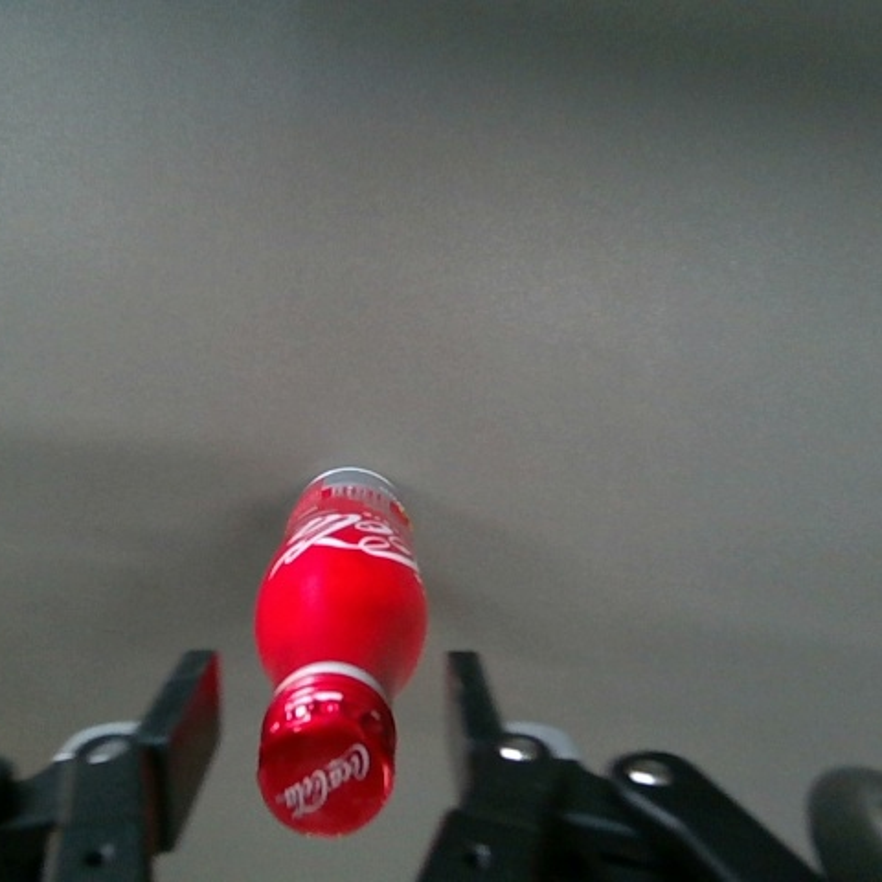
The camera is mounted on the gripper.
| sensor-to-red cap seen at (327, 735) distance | 0.13 metres |
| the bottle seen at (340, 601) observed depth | 0.17 metres |
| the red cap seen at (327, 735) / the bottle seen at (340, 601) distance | 0.04 metres |
